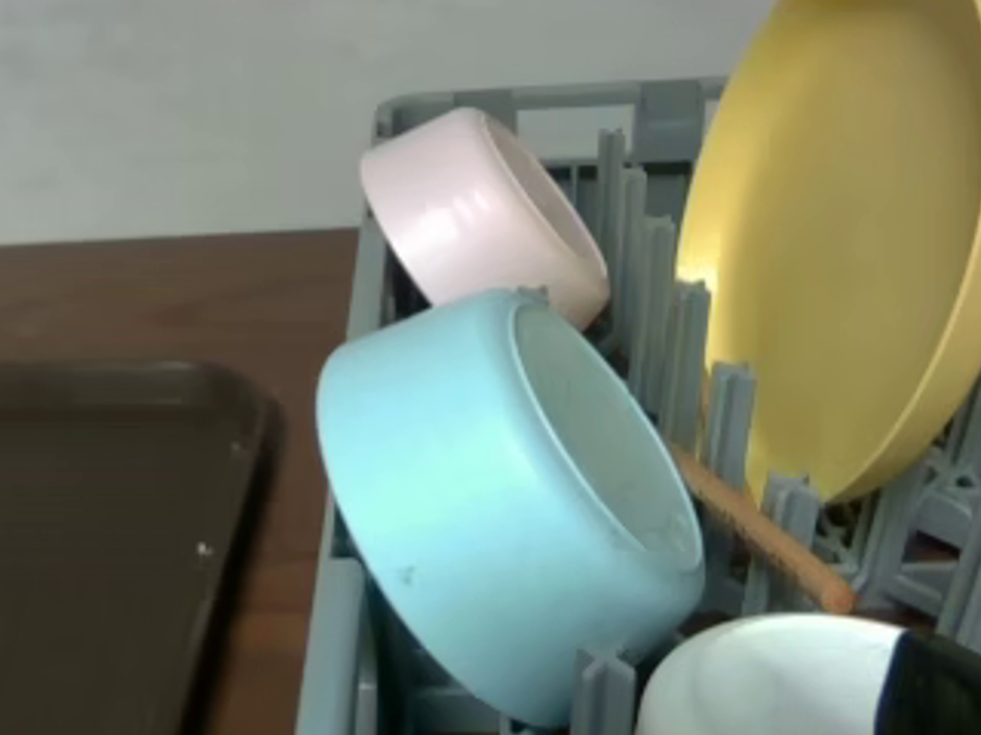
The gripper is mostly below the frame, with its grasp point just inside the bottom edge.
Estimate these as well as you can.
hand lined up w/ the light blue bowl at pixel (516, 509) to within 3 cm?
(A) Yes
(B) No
B
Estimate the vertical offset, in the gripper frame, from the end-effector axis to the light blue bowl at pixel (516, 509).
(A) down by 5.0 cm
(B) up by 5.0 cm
A
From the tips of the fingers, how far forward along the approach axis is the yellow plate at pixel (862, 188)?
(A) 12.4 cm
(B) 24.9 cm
B
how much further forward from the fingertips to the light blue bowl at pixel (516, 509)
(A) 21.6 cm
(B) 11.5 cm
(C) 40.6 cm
B
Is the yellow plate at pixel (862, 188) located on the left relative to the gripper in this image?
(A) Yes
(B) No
B
